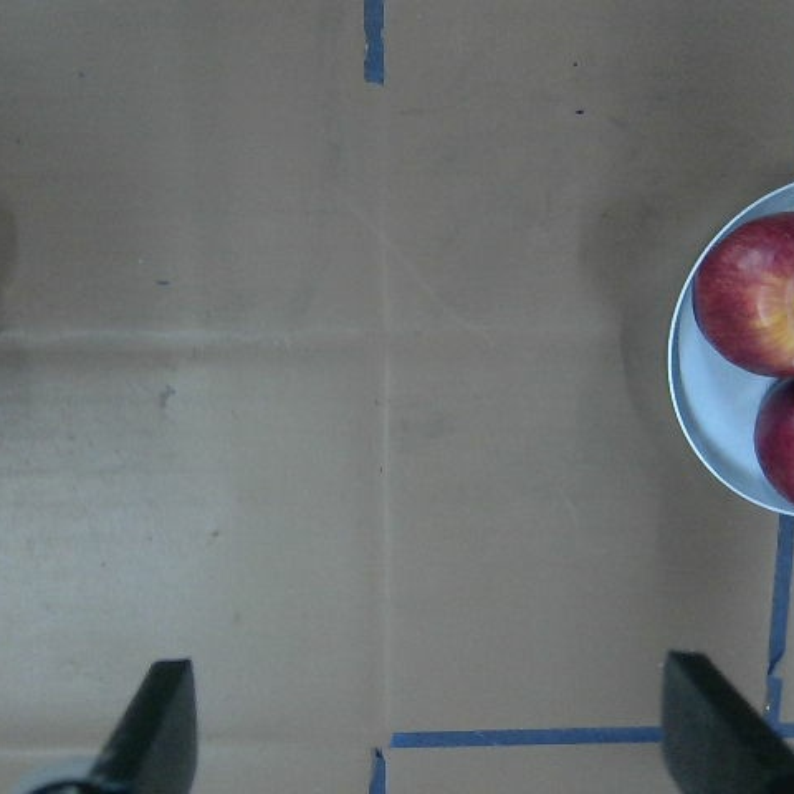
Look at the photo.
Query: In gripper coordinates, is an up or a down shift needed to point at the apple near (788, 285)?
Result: up
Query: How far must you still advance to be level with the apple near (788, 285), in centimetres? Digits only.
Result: 19.6
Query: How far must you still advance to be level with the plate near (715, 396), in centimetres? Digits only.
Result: 26.0
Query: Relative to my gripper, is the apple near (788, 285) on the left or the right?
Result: right
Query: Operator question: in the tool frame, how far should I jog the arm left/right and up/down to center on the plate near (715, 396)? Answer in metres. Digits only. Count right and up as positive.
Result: +0.177, +0.035
